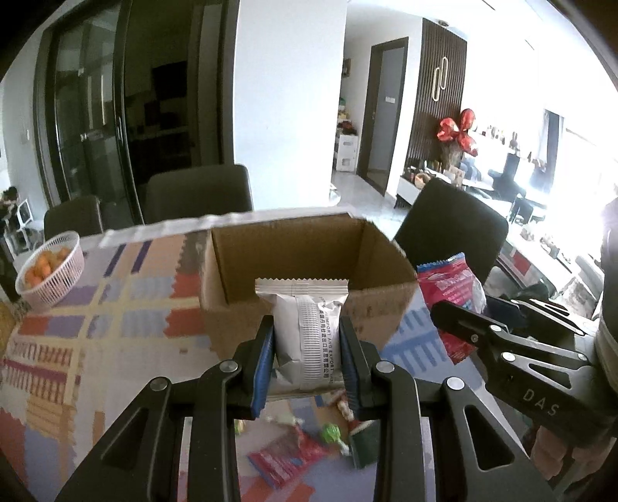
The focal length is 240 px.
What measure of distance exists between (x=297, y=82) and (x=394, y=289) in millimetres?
1296

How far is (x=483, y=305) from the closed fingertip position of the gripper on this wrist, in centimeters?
12.5

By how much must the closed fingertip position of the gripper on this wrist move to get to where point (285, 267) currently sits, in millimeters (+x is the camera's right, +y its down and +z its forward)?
(-31, -28, 235)

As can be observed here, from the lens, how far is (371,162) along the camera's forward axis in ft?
11.111

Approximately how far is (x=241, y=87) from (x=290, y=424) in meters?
1.386

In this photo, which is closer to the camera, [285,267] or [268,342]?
[268,342]

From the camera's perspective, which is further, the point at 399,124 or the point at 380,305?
the point at 399,124

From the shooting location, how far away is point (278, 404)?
0.867 ft

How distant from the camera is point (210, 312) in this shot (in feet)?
0.638

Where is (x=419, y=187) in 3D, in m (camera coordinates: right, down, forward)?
(1.129, -0.748, 2.093)

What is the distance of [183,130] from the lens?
2.213 metres

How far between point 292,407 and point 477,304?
24.5 cm

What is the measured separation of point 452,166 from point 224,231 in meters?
2.824

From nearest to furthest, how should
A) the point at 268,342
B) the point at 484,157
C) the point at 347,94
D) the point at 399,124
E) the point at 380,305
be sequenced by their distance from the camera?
the point at 268,342 → the point at 380,305 → the point at 399,124 → the point at 484,157 → the point at 347,94

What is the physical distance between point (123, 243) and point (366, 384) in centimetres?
69.7

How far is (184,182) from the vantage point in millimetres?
677

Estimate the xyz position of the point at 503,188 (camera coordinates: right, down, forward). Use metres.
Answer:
(2.936, -1.104, 2.487)

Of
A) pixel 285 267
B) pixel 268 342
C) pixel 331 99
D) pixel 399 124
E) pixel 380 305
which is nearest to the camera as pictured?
pixel 268 342

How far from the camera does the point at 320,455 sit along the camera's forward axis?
0.202m

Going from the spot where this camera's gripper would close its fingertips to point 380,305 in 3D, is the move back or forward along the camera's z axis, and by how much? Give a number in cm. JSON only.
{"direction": "forward", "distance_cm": 11.0}

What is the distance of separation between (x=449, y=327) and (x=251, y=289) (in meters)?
0.312

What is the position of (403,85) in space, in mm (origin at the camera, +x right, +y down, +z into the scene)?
(1085, -1961, 1923)

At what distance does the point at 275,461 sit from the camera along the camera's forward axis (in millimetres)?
193

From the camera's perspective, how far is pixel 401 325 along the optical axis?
0.378 metres

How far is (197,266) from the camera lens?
465 millimetres

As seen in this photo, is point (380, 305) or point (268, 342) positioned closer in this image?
point (268, 342)

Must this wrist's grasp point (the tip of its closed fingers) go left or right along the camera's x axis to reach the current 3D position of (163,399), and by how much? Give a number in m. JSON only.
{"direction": "left", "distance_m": 0.047}
